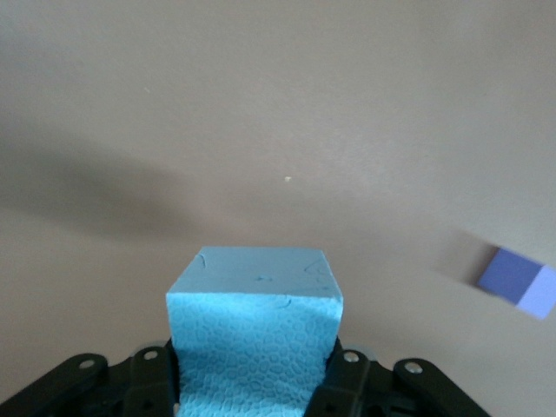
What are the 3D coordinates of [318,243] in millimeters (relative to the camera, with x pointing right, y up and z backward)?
(41, -34, -367)

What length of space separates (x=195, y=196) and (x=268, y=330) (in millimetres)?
221

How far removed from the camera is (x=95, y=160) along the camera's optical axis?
0.931 ft

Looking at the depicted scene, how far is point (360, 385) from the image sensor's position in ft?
0.323

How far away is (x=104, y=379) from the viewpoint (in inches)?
4.28

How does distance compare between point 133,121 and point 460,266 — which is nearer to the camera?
point 133,121

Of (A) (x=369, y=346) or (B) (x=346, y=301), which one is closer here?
(B) (x=346, y=301)

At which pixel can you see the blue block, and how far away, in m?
(252, 347), 0.117 m

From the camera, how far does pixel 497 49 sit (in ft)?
1.179

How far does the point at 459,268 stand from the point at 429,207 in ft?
0.346

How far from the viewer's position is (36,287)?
0.982 ft

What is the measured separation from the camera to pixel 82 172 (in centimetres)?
28.4

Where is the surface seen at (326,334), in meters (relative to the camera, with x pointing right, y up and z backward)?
(0.016, -0.042, -0.116)

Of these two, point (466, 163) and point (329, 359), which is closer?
point (329, 359)

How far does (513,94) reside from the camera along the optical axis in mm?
383

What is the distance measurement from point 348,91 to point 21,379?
0.419 meters

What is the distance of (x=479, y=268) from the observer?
44.6cm

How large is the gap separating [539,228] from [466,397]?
473 mm
